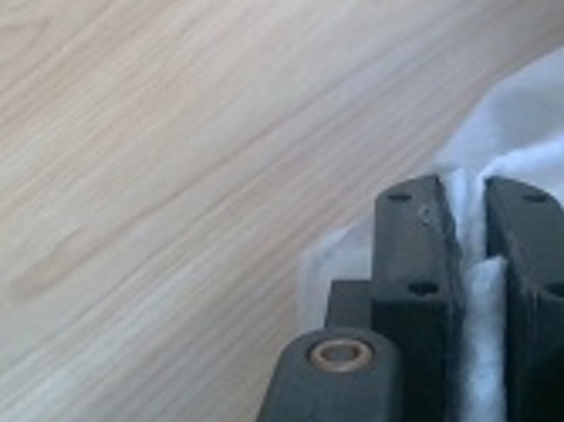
Input: What's the z-distance of the spot at pixel x=92, y=413 from the camera?
Output: ~0.164 m.
Input: how far away is the spot at pixel x=143, y=11 from the camera in this shot
Output: ~0.204 m.
Input: The spot at pixel x=244, y=8 is how far from the camera?
Output: ~0.202 m.
Input: How much distance separates the camera from the spot at pixel x=32, y=295?
Output: ~0.176 m.
